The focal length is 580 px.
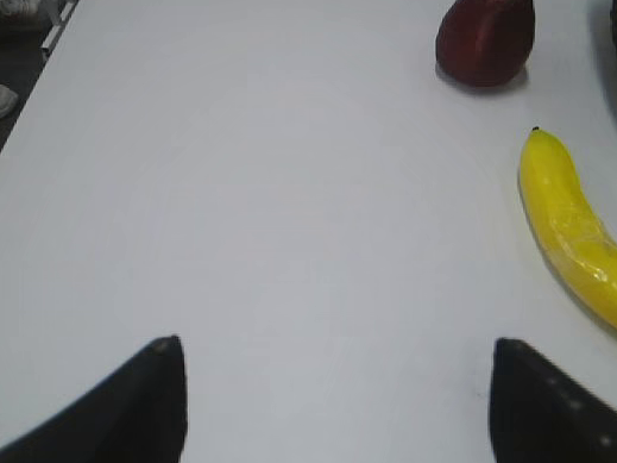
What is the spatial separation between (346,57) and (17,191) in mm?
297

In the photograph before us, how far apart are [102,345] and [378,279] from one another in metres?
0.18

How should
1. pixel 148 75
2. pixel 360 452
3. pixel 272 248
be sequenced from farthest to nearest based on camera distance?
1. pixel 148 75
2. pixel 272 248
3. pixel 360 452

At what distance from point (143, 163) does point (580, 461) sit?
431mm

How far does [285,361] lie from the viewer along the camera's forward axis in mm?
370

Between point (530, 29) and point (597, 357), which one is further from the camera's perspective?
point (530, 29)

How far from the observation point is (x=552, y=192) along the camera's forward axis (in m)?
0.39

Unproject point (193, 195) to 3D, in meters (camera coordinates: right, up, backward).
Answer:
(-0.088, 0.027, -0.446)

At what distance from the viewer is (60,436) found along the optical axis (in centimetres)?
8.2

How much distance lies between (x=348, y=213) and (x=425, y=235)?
0.189 ft

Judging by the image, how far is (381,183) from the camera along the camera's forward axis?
444 millimetres

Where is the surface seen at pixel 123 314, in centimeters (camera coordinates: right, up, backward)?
(-12.2, -5.5, -39.2)

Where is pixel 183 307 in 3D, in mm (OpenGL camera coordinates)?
(-83, -51, -394)

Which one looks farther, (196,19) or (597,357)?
(196,19)

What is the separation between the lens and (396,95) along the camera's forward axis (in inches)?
19.70

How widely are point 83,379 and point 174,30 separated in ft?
1.14

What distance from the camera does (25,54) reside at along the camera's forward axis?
184.9 cm

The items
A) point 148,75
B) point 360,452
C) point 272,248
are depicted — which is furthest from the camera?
point 148,75

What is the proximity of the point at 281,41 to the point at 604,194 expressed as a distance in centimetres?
31.3

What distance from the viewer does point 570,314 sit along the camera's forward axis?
1.239 ft

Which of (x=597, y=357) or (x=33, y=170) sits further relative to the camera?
(x=33, y=170)

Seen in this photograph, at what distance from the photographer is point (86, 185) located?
45.7 centimetres

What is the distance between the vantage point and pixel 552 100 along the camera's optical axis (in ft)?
1.60
